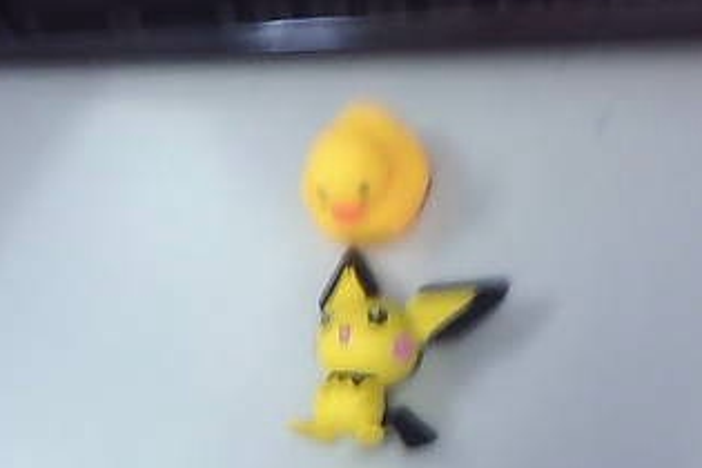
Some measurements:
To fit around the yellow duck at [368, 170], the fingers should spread 4.2 cm.
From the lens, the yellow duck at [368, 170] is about 31.7 cm away.
